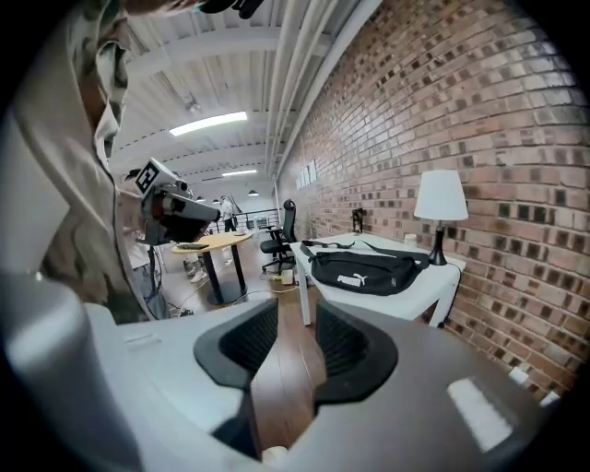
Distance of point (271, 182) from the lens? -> It's about 4.907 m away.
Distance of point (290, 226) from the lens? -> It's about 2.172 m away.
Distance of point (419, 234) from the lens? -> It's about 0.588 m away.
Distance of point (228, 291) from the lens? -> It's about 1.724 m away.
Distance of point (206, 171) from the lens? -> It's about 4.338 m away.
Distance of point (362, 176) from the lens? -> It's about 0.969 m away.
